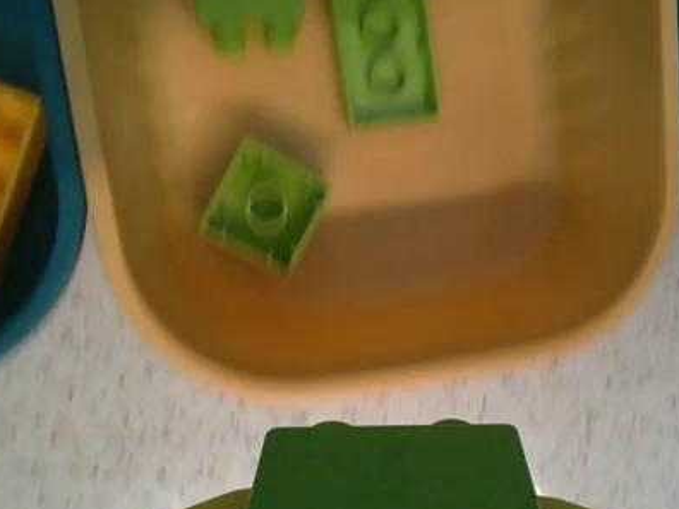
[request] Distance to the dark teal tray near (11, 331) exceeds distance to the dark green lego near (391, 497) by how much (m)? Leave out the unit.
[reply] 0.096
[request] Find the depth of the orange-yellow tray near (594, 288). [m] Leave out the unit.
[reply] 0.204
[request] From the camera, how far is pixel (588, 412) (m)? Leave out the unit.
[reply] 0.265
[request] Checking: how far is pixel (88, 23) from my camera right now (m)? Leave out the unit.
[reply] 0.171
